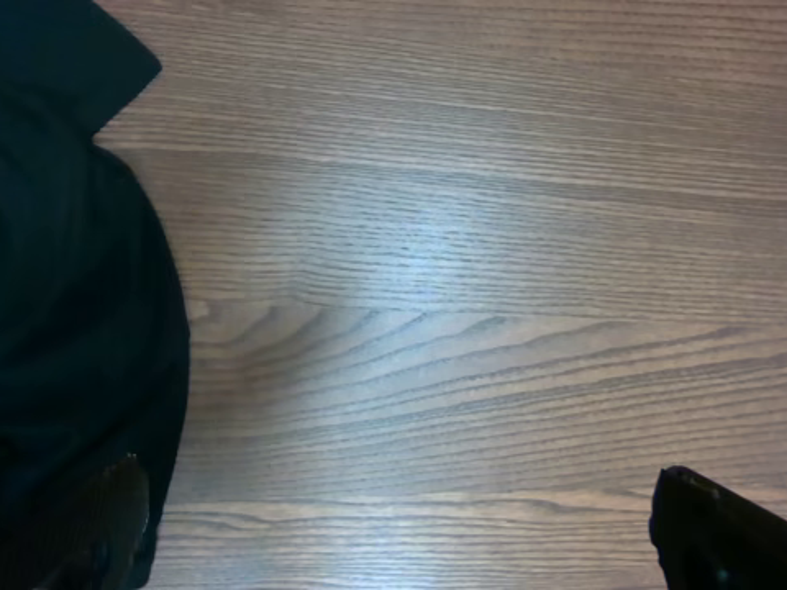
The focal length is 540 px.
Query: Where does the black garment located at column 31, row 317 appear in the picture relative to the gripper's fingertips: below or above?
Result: above
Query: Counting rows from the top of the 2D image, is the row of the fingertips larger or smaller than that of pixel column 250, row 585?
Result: smaller
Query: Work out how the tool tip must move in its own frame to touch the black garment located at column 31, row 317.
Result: left 202 millimeters; down 64 millimeters; forward 182 millimeters
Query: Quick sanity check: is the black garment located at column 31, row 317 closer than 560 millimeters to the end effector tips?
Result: yes
